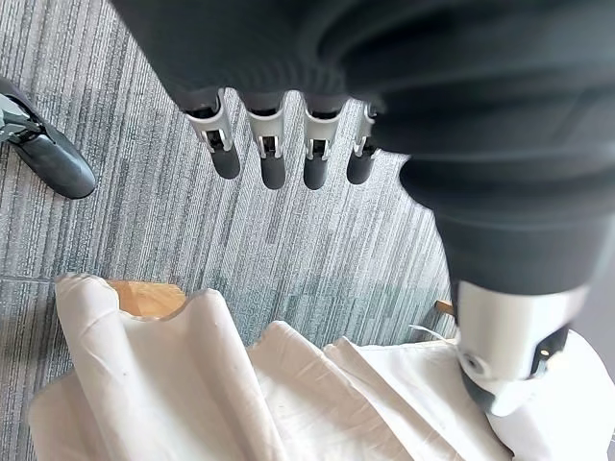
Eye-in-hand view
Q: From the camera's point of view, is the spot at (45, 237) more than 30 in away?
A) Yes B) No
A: B
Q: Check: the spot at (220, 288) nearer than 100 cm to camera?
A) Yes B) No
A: A
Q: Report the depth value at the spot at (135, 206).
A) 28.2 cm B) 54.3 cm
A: B
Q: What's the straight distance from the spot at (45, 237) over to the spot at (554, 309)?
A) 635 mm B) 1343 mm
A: A
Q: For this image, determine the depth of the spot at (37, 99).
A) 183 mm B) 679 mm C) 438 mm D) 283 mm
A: C
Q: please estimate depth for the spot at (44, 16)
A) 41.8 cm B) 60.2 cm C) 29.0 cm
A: A
